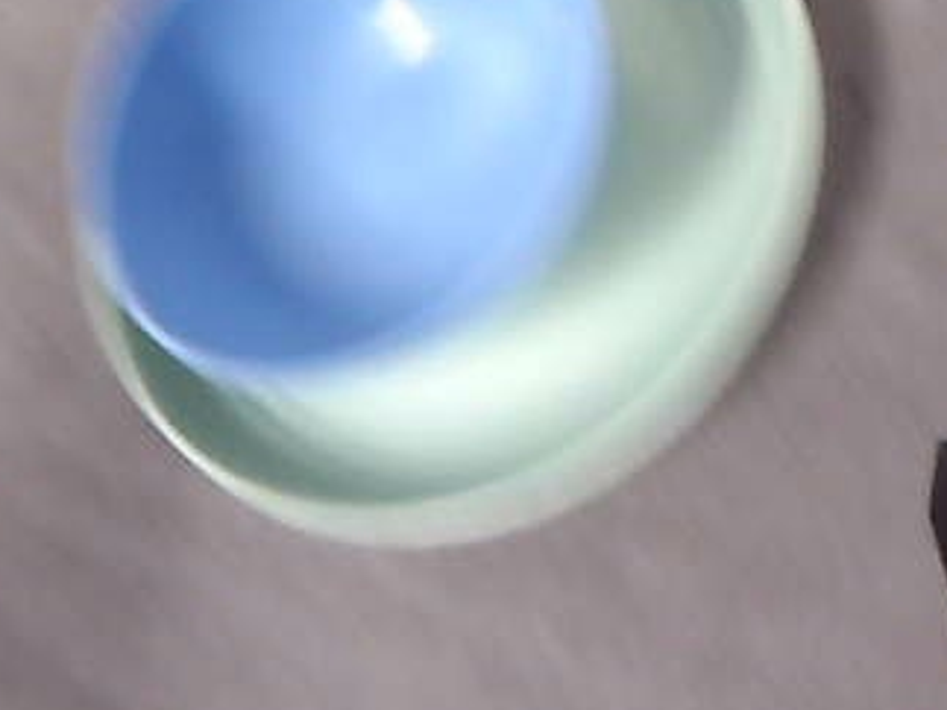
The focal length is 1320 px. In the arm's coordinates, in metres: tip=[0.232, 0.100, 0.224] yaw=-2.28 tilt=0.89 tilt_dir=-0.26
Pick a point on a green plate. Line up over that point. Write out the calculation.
Green plate: pixel (511, 418)
Where the gripper would land: (883, 627)
Gap right in the picture ~ -0.082 m
Gap up in the picture ~ 0.051 m
Picture right, in the arm's axes = (cos(yaw), sin(yaw)) = (cos(-2.28), sin(-2.28)) = (-0.651, -0.759)
Picture up, in the arm's axes = (-sin(yaw), cos(yaw)) = (0.759, -0.651)
Move = gap right * picture right + gap up * picture up = -0.082 * (-0.651, -0.759) + 0.051 * (0.759, -0.651) = (0.092, 0.029) m
New position = tip + move = (0.232, 0.100) + (0.092, 0.029) = (0.324, 0.129) m
Distance to move = sqrt(0.092**2 + 0.029**2) = 0.096 m
Lined up already (within 0.02 m)? 0.096 >= 0.02, so no
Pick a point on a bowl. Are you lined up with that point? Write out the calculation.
Bowl: pixel (347, 107)
Where the gripper would land: (883, 627)
Gap right in the picture ~ -0.123 m
Gap up in the picture ~ 0.138 m
Picture right, in the arm's axes = (cos(yaw), sin(yaw)) = (cos(-2.28), sin(-2.28)) = (-0.651, -0.759)
Picture up, in the arm's axes = (-sin(yaw), cos(yaw)) = (0.759, -0.651)
Move = gap right * picture right + gap up * picture up = -0.123 * (-0.651, -0.759) + 0.138 * (0.759, -0.651) = (0.185, 0.004) m
New position = tip + move = (0.232, 0.100) + (0.185, 0.004) = (0.417, 0.104) m
Distance to move = sqrt(0.185**2 + 0.004**2) = 0.185 m
Lined up (within 0.02 m)? 0.185 >= 0.02, so no
